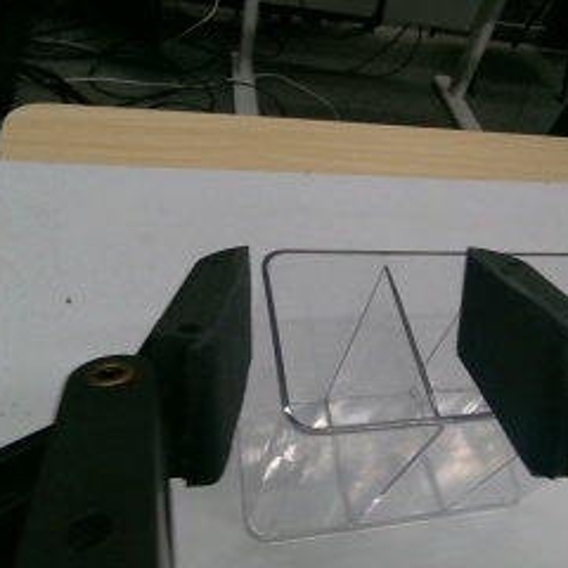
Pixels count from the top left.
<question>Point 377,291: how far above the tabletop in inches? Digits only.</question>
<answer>3.1</answer>
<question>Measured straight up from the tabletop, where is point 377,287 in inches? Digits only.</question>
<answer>3.2</answer>
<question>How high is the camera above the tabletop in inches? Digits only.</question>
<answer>8.2</answer>
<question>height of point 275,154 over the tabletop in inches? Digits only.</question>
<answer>0.0</answer>
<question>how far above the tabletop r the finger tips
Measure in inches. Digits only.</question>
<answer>5.2</answer>
